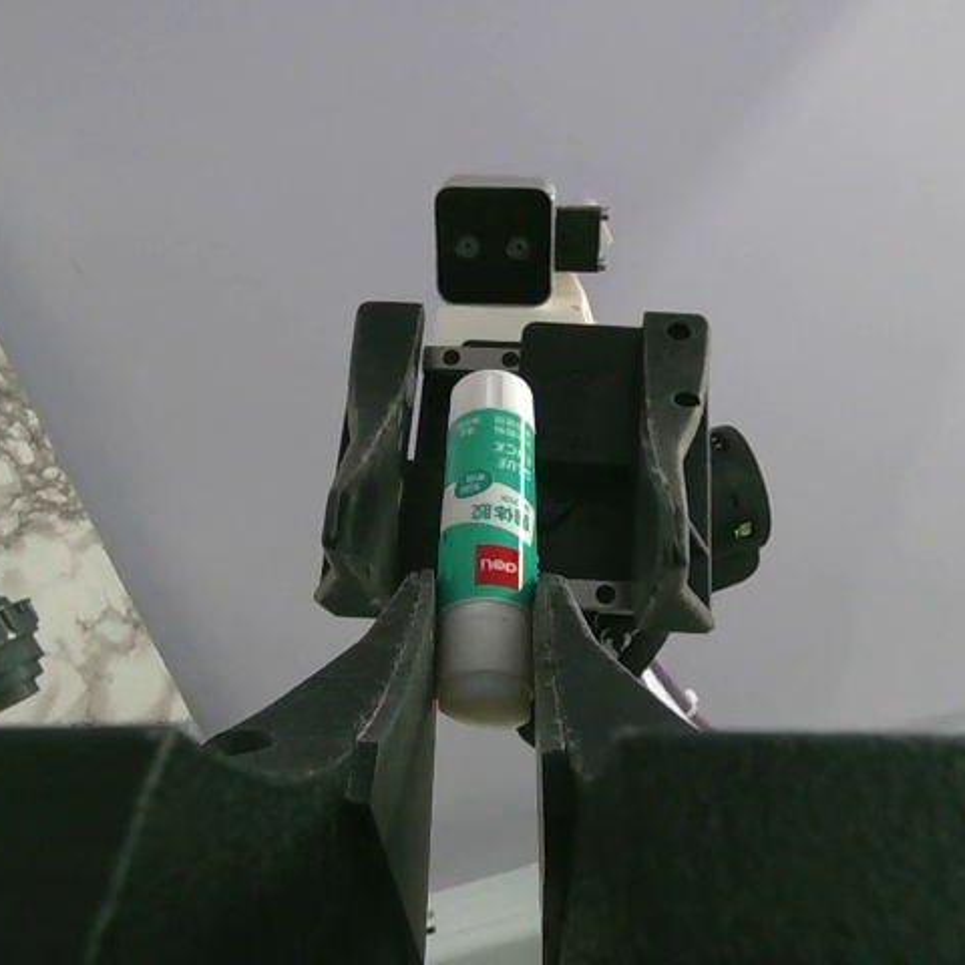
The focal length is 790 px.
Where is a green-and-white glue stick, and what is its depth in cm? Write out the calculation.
Position in the image: (489, 531)
Edge pixels: (439, 548), (535, 548)
Size in the image = 535 - 439 = 96 px
Real size ~ 1.8 cm
Distance = focal length * real size / size in the image = 790 * 1.8 / 96 = 14.8 cm
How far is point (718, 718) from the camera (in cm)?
84.2
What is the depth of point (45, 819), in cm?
3.1
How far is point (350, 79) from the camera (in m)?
0.67
